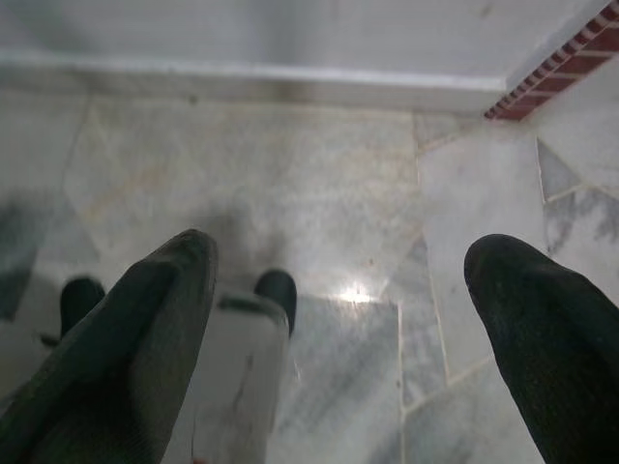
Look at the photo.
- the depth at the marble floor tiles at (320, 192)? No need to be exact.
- 652 mm or so.
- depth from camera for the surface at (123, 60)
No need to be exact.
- About 582 mm.
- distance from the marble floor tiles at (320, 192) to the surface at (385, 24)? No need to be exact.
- roughly 269 mm
